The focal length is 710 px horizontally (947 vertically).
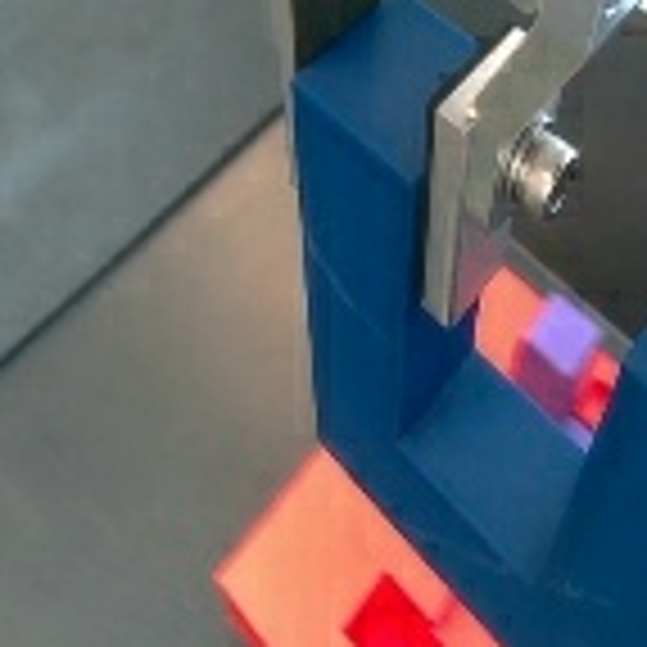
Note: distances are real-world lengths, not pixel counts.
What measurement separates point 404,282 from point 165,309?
1.317 ft

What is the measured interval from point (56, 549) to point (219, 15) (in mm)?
329

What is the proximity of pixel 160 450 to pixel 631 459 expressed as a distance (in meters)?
0.390

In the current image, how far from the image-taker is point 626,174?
444 mm

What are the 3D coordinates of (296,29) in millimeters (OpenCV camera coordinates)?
(-5, -39, 128)

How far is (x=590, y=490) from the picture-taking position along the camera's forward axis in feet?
0.400

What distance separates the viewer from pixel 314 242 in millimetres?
151

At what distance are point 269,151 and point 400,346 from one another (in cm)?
44.9

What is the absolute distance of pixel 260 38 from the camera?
58.8cm

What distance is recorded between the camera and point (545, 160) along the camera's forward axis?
0.109 meters

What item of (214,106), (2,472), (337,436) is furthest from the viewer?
(214,106)

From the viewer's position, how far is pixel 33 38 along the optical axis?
20.03 inches

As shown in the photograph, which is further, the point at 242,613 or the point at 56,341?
the point at 56,341

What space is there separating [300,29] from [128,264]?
1.405 ft

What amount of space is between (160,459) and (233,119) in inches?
8.81

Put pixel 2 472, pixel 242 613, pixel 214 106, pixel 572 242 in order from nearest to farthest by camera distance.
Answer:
pixel 242 613
pixel 2 472
pixel 572 242
pixel 214 106

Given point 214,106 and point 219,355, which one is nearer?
point 219,355

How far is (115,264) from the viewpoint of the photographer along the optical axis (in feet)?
1.752

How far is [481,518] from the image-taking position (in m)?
0.161

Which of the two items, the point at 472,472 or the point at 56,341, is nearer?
the point at 472,472

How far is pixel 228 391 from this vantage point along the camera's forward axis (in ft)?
1.582

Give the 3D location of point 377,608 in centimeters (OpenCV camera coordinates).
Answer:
(3.0, 11.7, 37.9)

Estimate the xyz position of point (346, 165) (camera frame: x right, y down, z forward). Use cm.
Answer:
(0.4, -2.2, 13.1)
